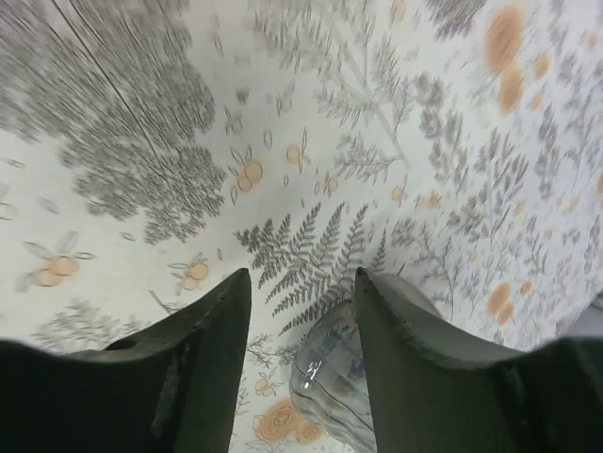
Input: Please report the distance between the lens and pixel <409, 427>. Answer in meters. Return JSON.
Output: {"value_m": 0.073}
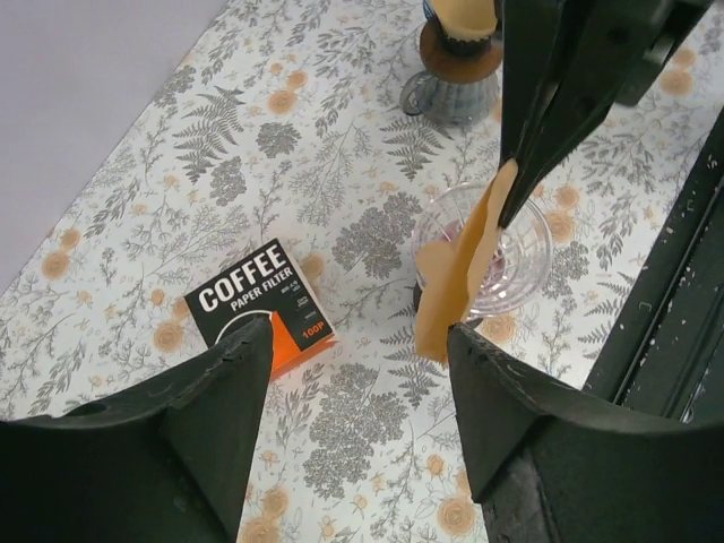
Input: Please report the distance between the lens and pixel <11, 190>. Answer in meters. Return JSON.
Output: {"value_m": 0.542}
